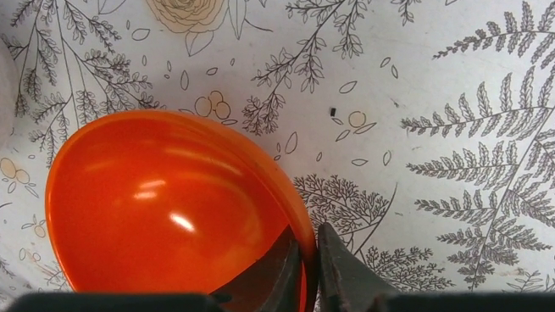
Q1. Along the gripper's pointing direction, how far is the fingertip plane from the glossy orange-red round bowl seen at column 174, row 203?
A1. 1.4 centimeters along the approach axis.

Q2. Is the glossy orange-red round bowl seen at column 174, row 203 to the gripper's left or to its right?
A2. Left, no doubt.

